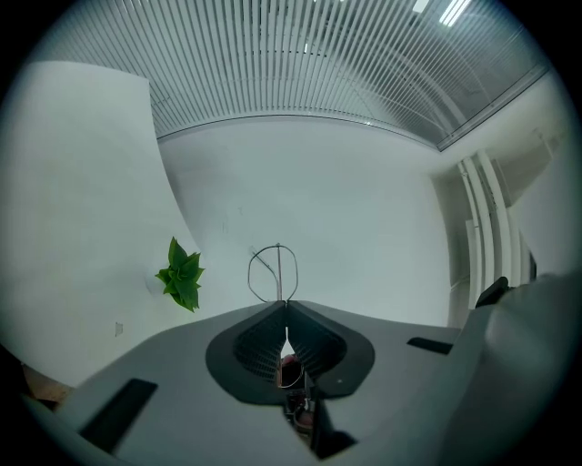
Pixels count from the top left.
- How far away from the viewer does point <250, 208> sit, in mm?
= 632
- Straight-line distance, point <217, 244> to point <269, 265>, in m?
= 0.275
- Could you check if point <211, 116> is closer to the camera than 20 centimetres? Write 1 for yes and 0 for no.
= 0
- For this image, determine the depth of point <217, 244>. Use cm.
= 62.1
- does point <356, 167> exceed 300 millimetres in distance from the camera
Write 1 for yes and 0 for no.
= 1
